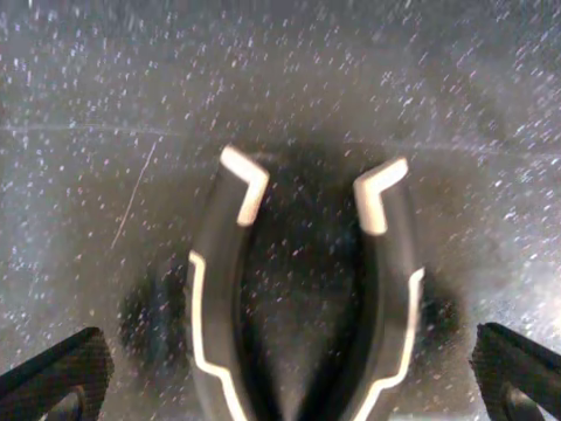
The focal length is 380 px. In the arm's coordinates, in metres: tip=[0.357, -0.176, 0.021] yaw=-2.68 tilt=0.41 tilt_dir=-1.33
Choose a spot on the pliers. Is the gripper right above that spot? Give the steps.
Pliers: pixel (219, 281)
Spot straight below the gripper: (282, 338)
Error right in the picture ≈ -0.016 m
Error up in the picture ≈ 0.019 m
Picture right, in the arm's axes = (cos(yaw), sin(yaw)) = (cos(-2.68), sin(-2.68)) = (-0.895, -0.445)
Picture up, in the arm's axes = (-sin(yaw), cos(yaw)) = (0.445, -0.895)
Move = error right × picture right + error up × picture up = -0.016 × (-0.895, -0.445) + 0.019 × (0.445, -0.895) = (0.023, -0.010) m
Target = tip + move = (0.357, -0.176) + (0.023, -0.010) = (0.380, -0.186) m
Length of the move = √(0.023² + (-0.010)²) = 0.025 m
Lined up (within 0.02 m)? 0.025 ≥ 0.02, so no
